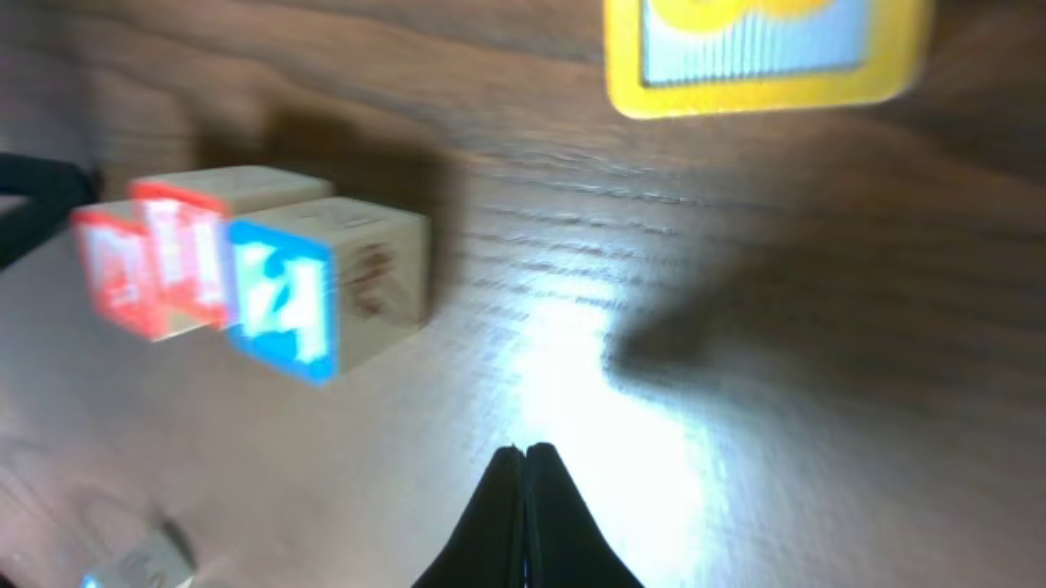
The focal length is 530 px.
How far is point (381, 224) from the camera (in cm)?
10.9
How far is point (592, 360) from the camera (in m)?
0.109
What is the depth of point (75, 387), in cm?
25.0
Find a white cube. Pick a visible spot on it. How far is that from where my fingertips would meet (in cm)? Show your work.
Where the fingertips would meet: pixel (516, 486), depth ≈ 9.5 cm
White cube: pixel (332, 252), depth ≈ 9.5 cm
Ahead = object depth - fingertip depth = 9.5 - 9.5 = 0.0 cm
Right of the fingertips ≈ -3.3 cm
Down from the fingertips ≈ -4.2 cm
Straight-line distance = sqrt(ahead^2 + right^2 + down^2) = sqrt(0.0^2 + (-3.3)^2 + (-4.2)^2) = 5.3 cm
